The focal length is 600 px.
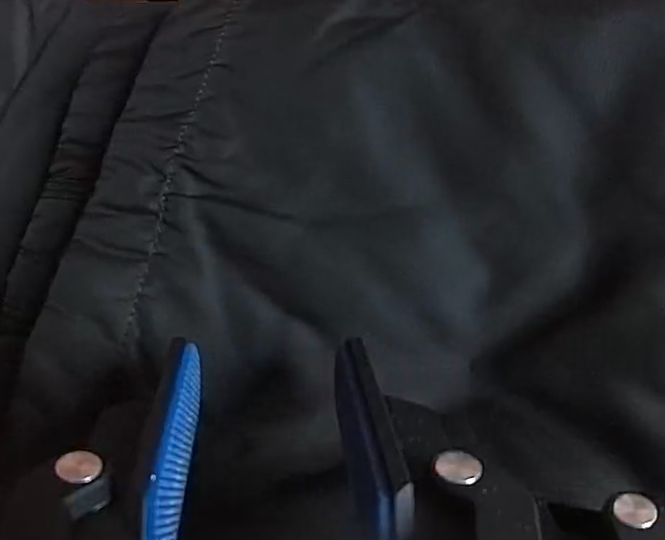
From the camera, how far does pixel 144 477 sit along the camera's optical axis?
0.077 m

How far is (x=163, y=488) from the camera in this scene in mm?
79

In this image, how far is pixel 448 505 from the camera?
0.076m

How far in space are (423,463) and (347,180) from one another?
0.280 ft

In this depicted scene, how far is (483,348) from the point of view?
13.4 cm

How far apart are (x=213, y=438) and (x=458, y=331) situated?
0.213 ft

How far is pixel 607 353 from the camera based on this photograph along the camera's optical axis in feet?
0.394

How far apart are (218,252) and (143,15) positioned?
11.9 cm

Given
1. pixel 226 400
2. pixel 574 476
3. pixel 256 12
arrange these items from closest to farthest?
1. pixel 574 476
2. pixel 226 400
3. pixel 256 12

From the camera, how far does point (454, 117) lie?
0.147 meters

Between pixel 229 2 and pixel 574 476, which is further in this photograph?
pixel 229 2

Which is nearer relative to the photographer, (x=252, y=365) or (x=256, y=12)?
(x=252, y=365)

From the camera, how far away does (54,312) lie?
15.1 centimetres

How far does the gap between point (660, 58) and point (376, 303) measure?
0.098 m

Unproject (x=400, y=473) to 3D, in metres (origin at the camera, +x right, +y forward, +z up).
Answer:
(0.010, 0.079, -0.029)

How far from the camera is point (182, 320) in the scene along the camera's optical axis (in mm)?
151

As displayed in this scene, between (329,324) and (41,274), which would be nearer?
(329,324)

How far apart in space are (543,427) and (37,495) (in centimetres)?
10.0

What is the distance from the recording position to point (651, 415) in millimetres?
111

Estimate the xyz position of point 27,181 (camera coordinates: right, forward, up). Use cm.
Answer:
(-11.4, 19.9, 3.2)

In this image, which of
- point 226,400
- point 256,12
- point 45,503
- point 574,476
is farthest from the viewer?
point 256,12

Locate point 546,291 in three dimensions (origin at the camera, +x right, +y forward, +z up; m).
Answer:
(0.049, 0.131, -0.006)

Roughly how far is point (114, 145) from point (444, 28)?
0.103 m
